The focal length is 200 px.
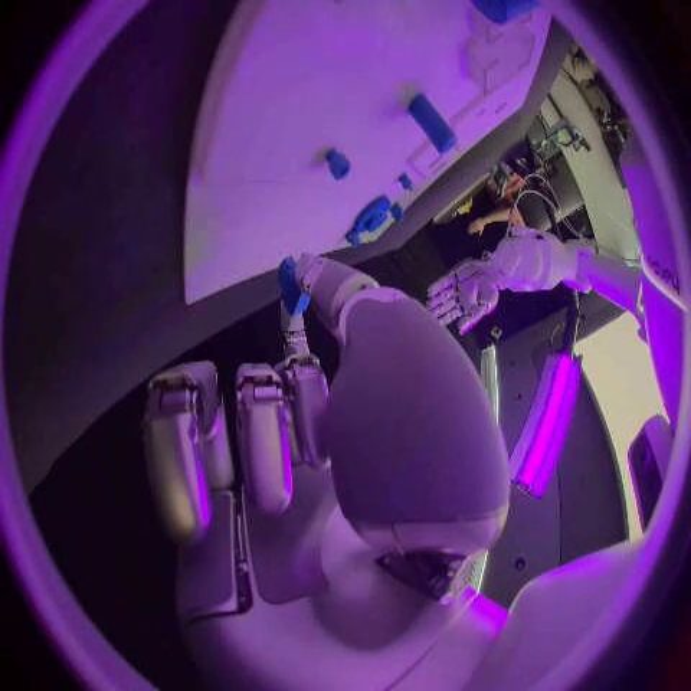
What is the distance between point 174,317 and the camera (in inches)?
5.83

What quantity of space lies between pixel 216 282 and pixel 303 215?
0.096 m

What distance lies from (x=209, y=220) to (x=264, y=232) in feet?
0.193

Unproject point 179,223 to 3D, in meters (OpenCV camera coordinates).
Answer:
(-0.094, -0.057, 0.082)

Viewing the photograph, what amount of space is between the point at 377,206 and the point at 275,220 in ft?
0.488

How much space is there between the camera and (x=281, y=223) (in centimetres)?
15.6

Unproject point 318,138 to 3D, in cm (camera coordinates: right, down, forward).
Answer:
(-1.2, -9.8, 9.1)

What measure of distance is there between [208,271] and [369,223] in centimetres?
21.0

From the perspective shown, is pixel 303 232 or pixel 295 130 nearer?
pixel 295 130

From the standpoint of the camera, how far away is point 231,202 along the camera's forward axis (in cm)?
9.5

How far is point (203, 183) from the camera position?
2.77 inches

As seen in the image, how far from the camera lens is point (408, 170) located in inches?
7.97

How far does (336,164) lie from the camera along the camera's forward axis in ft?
0.324

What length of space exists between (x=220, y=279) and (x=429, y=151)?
256 mm

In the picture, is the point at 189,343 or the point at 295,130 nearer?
the point at 295,130

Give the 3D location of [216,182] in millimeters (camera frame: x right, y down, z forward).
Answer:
(-63, -67, 75)

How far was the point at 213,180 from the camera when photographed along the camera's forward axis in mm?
73

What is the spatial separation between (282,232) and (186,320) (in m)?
0.127

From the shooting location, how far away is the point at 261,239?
15.5 centimetres

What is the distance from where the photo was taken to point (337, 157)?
97 mm
